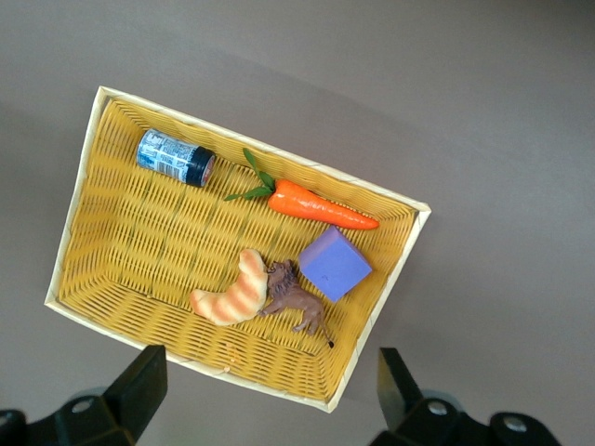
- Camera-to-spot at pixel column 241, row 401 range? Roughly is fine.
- about 0.53 meters
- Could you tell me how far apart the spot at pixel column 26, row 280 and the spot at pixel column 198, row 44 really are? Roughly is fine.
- about 0.40 meters
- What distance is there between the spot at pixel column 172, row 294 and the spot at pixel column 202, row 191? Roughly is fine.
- about 0.15 meters
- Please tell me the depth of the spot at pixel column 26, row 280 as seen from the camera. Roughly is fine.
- about 0.50 meters
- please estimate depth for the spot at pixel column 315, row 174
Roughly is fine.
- about 0.41 meters
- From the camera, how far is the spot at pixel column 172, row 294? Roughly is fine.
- about 0.50 meters
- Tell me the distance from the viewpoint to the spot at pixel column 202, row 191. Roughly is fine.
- about 0.47 meters
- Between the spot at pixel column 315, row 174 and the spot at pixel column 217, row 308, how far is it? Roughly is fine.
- about 0.22 meters
